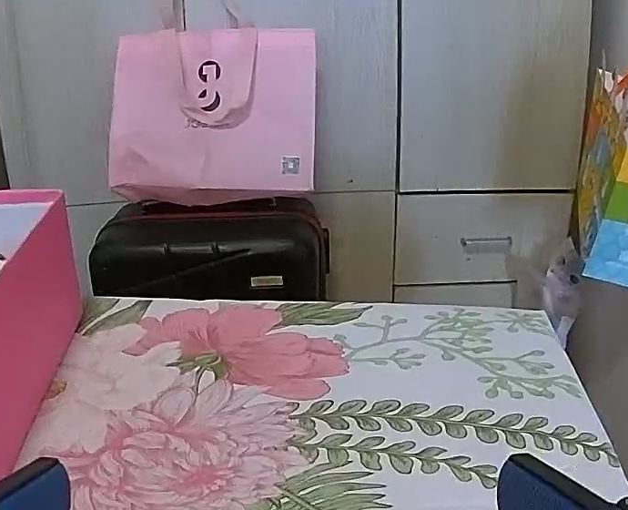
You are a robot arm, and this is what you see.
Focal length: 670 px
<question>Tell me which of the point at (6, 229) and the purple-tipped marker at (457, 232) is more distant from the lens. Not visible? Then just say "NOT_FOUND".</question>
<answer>NOT_FOUND</answer>
<question>How far does the black suitcase at (213, 251) lie from the point of view of this shot, in cm? Not visible? Then just say "NOT_FOUND".</question>
<answer>Roughly 98.2 centimeters.</answer>
<question>Can you tell how far the pink tote bag at (213, 115) is from the camera, in cm? Not visible? Then just say "NOT_FOUND".</question>
<answer>Roughly 100.0 centimeters.</answer>
